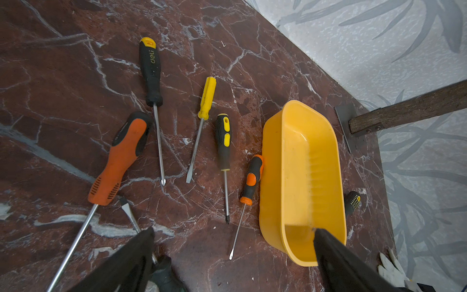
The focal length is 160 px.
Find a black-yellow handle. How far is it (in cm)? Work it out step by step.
Location: (222, 122)
Edges: (222, 113), (223, 170)
Size in the image = sqrt((223 - 222)**2 + (170 - 113)**2) = 57 px
True size ~ 8.2 cm
Distance = focal length * true size / size in the image = 160 * 8.2 / 57 = 23.0 cm
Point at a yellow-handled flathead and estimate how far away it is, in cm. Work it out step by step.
Location: (210, 86)
Edges: (202, 118), (212, 77)
Size in the image = sqrt((212 - 202)**2 + (118 - 77)**2) = 42 px
True size ~ 6.7 cm
Distance = focal length * true size / size in the image = 160 * 6.7 / 42 = 25.5 cm
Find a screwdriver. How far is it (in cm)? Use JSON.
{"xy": [129, 142], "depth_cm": 17.5}
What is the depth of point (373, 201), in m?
0.522
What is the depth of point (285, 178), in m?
0.327
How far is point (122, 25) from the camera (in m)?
0.228
